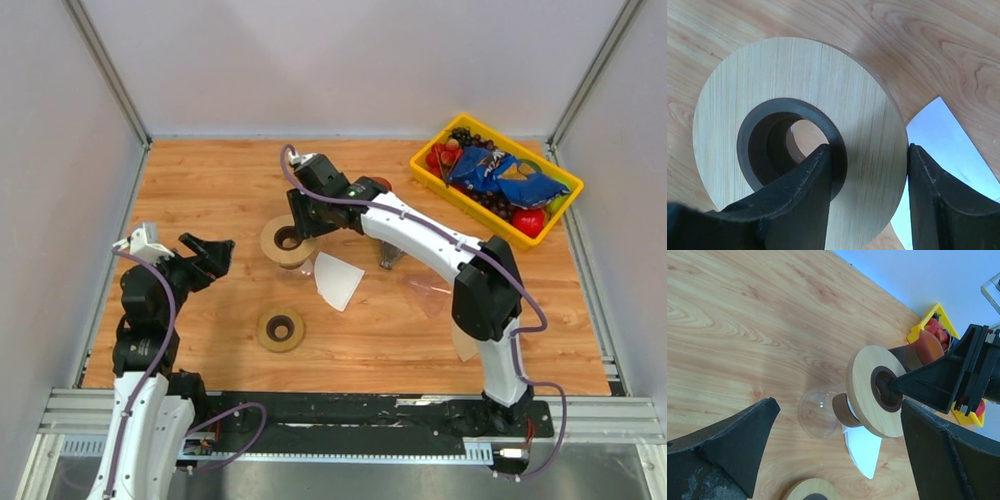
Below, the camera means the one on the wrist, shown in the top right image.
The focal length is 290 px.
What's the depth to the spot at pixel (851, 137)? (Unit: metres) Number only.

0.138

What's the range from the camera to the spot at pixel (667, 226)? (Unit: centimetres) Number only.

3.6

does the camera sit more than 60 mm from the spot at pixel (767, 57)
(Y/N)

Y.

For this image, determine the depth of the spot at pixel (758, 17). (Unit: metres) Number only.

0.300

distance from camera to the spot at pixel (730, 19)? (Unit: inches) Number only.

12.2

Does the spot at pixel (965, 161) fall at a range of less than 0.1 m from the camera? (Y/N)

N.

